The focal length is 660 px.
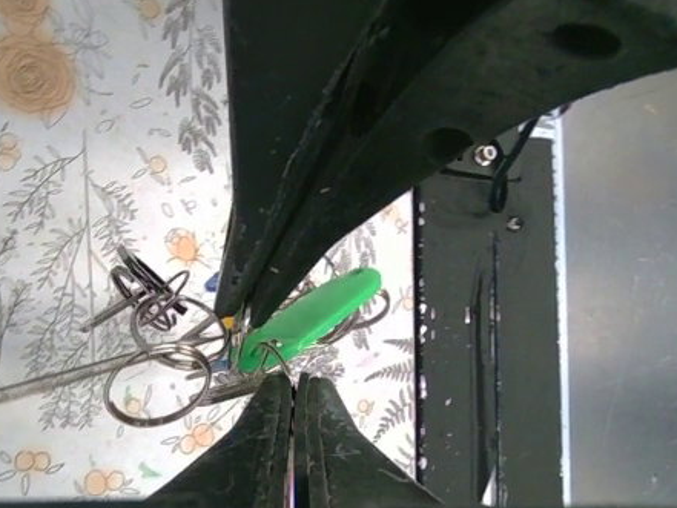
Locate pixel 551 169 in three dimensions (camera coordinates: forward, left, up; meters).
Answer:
(0.502, -0.158, 0.062)

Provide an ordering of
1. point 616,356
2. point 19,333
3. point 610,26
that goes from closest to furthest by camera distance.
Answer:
point 610,26 < point 19,333 < point 616,356

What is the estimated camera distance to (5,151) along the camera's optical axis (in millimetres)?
330

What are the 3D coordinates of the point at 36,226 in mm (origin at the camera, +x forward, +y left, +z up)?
(332, 155, 14)

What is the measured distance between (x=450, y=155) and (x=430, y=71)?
2.1cm

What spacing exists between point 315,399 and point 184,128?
0.288m

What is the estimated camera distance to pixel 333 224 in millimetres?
123

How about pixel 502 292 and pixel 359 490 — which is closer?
pixel 359 490

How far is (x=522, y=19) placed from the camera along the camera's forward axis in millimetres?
71

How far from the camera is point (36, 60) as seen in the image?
344 millimetres

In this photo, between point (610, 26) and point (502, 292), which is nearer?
point (610, 26)

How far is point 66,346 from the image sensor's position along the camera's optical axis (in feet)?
1.083

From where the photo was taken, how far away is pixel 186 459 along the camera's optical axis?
0.350 meters

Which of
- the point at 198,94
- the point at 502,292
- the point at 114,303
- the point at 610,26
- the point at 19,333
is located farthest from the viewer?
the point at 502,292

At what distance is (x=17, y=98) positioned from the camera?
0.337m

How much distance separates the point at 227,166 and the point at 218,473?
0.316 metres

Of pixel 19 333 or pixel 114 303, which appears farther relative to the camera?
pixel 114 303

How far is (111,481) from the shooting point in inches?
12.99

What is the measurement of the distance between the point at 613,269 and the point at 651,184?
88mm

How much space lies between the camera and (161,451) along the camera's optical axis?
0.344 m

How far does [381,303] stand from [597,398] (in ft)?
0.653

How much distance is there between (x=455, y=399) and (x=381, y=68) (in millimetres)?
370

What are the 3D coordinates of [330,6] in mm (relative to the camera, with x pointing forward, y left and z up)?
(78, 1, 28)
